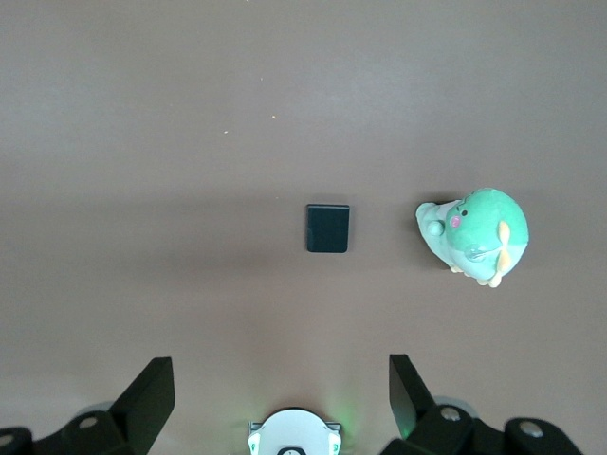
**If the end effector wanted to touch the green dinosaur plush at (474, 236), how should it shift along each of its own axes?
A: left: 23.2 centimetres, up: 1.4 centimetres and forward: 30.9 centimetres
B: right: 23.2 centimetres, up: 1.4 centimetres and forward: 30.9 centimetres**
B: right: 23.2 centimetres, up: 1.4 centimetres and forward: 30.9 centimetres

